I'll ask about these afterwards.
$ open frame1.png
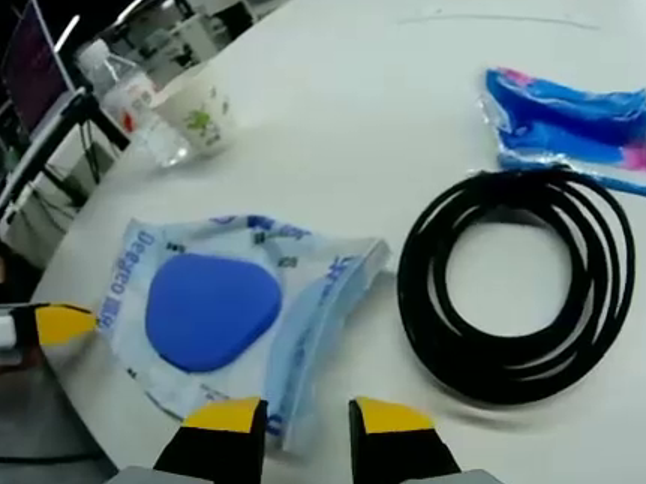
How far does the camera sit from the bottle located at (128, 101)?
Approx. 0.261 m

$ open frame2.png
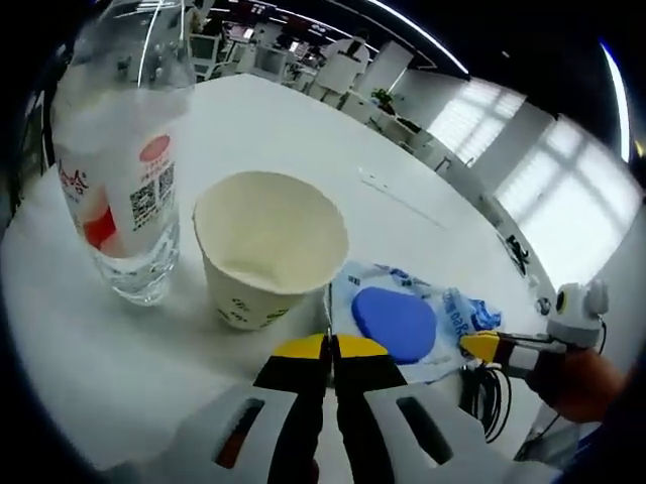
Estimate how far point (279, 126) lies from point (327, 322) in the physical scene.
Approx. 0.374 m

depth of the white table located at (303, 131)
Approx. 0.411 m

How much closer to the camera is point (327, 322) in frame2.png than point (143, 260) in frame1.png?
0.058 m

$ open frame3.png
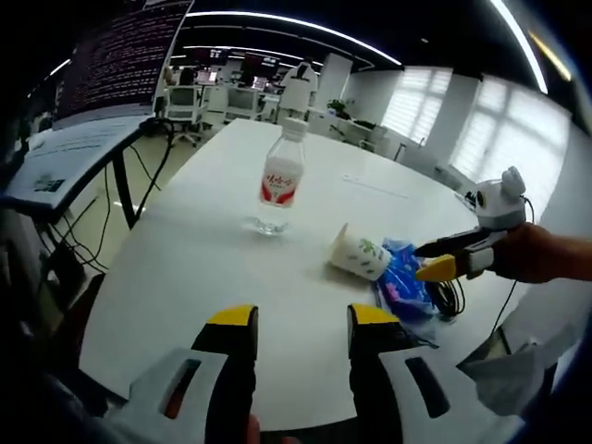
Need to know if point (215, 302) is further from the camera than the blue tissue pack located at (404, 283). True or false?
False

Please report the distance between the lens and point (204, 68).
Approx. 2.239 m

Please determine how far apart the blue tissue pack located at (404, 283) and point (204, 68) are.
Approx. 3.773 m

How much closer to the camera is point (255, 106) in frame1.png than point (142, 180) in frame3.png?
1.145 m

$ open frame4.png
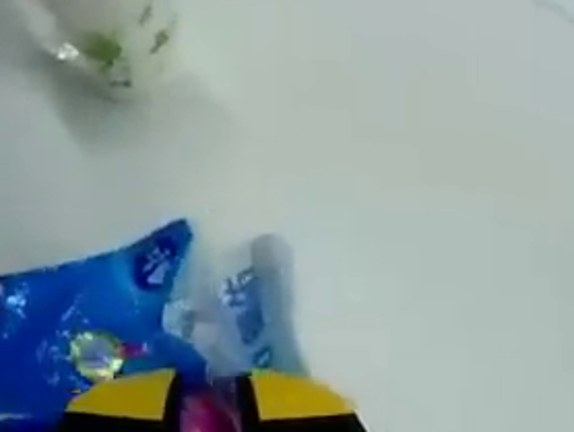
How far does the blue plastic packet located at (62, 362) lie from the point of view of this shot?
Approx. 0.135 m

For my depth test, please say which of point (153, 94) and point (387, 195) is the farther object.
Point (153, 94)

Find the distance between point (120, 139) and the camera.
Approx. 0.221 m

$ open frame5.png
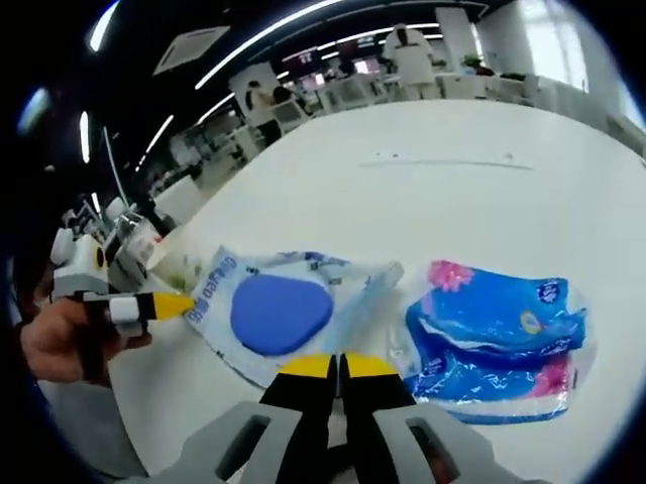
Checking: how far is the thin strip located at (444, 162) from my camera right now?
Approx. 0.266 m

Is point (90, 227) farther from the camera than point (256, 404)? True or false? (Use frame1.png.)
True

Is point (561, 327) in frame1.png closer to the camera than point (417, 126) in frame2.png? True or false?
True

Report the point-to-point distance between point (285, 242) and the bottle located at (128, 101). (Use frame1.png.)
Approx. 0.244 m

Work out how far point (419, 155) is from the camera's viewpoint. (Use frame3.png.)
Approx. 1.796 m

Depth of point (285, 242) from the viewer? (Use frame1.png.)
Approx. 0.184 m

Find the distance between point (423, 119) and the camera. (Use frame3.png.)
Approx. 2.944 m

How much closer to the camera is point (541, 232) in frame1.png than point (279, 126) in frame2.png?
0.237 m

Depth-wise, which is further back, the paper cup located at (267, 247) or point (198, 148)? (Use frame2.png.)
Point (198, 148)

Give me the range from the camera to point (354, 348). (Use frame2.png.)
Approx. 0.093 m

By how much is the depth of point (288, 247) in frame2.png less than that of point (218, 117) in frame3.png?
3.754 m

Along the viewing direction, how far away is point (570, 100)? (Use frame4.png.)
Approx. 0.224 m

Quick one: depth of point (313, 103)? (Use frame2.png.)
Approx. 0.658 m

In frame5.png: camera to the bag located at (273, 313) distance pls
Approx. 0.169 m

